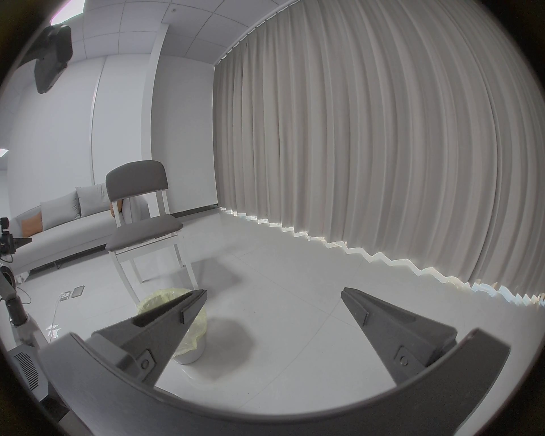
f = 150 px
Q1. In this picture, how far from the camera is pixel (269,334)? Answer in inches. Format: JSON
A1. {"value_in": 21.3}

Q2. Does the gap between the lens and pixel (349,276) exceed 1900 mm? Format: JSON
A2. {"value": false}

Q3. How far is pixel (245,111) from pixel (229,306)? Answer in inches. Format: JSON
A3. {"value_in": 83.5}

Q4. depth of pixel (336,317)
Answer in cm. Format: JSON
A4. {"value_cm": 59.9}

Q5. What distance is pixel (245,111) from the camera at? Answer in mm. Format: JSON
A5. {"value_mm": 1675}

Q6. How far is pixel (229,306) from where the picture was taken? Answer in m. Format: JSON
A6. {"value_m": 0.695}

